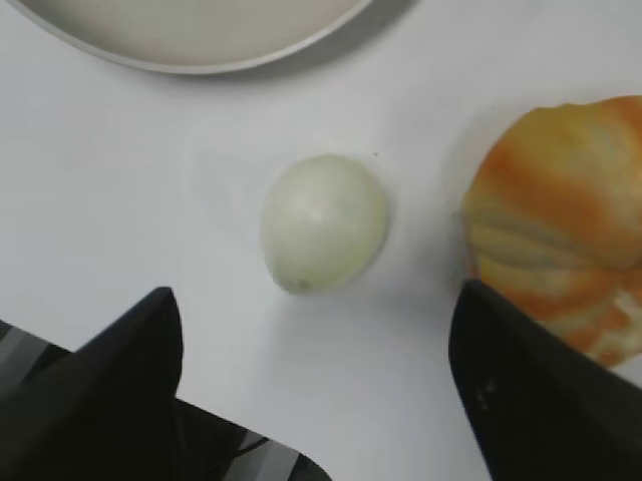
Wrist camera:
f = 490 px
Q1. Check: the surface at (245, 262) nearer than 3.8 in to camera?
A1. No

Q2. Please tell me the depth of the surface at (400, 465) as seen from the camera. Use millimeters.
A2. 238 mm

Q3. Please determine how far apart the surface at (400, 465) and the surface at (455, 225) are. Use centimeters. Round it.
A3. 12 cm

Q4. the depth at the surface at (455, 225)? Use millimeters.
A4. 203 mm

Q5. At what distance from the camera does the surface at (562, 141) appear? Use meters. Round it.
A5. 0.16 m

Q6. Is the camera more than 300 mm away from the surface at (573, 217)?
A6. No

